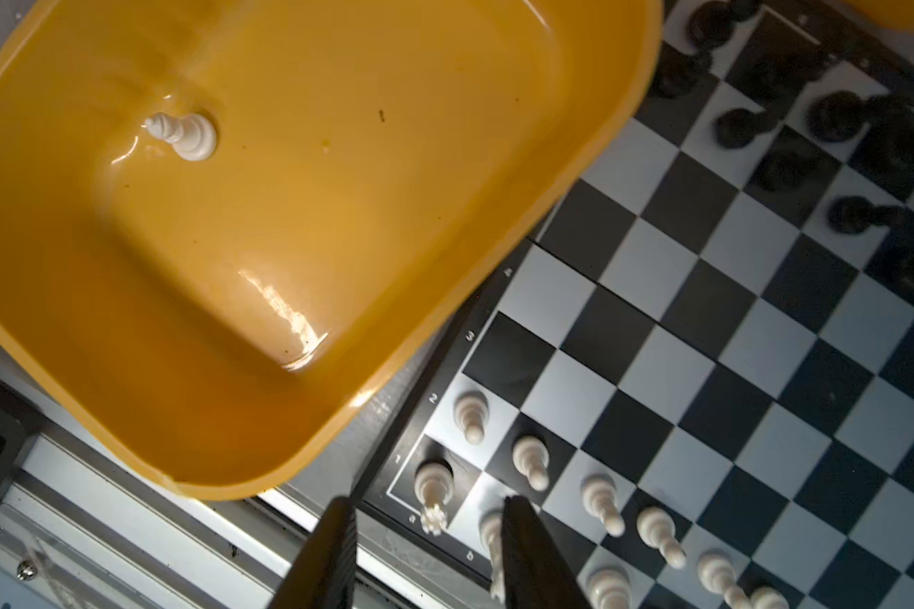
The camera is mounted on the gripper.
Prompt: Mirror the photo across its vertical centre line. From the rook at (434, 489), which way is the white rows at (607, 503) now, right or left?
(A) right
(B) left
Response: (B) left

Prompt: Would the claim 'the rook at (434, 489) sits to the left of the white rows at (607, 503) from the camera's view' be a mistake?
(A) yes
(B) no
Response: (B) no

